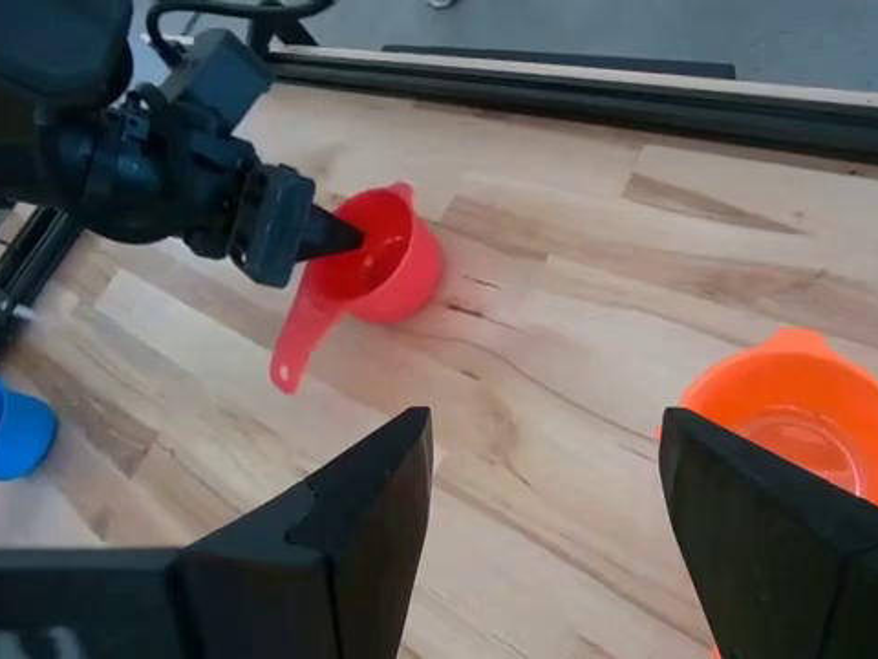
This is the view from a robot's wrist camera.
> If I put my fingers on the left side of the red cup near (390, 286), from the camera's view, are they between the red cup near (390, 286) and the orange cup near (785, 392)?
no
> From the camera's viewpoint, should the red cup near (390, 286) be moved left or right to close the sideways gap to the orange cup near (785, 392)?
right
> If both were the same real size, which would look smaller in the photo: the red cup near (390, 286) or the orange cup near (785, 392)?
the red cup
